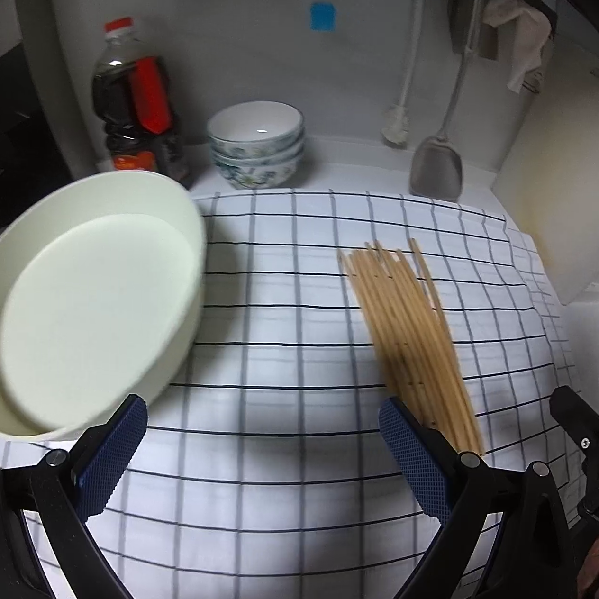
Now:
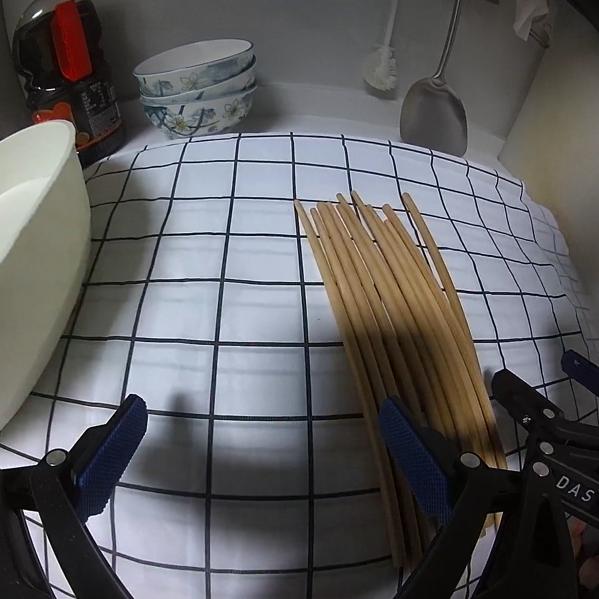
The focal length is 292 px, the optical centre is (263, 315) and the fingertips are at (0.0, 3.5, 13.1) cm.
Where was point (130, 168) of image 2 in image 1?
[211, 214]
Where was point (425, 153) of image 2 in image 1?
[428, 203]
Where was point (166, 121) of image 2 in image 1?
[237, 177]
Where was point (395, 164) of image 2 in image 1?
[405, 214]
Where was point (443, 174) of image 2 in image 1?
[441, 218]
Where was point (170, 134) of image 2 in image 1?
[236, 185]
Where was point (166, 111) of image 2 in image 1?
[238, 170]
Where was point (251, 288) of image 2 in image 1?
[313, 311]
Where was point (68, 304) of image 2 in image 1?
[185, 320]
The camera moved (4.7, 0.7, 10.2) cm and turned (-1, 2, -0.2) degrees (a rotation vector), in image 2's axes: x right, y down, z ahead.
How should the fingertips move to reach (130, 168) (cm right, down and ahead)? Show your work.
In image 1: (211, 214)
Lens distortion: too large to triangulate
Depth by eye ≈ 21.4 cm
Right of the camera ≈ -11.8 cm
Down from the camera ≈ -13.0 cm
Offset = (right, down, depth) - fingertips = (-11.8, -13.0, 21.4) - (0.0, 3.5, 13.1) = (-11.8, -16.5, 8.3) cm
Between the fingers? no
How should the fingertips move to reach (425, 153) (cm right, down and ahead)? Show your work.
In image 1: (428, 203)
Lens distortion: too large to triangulate
Depth by eye ≈ 22.1 cm
Right of the camera ≈ 15.9 cm
Down from the camera ≈ -16.0 cm
Offset = (right, down, depth) - fingertips = (15.9, -16.0, 22.1) - (0.0, 3.5, 13.1) = (15.9, -19.5, 9.0) cm
Between the fingers? no
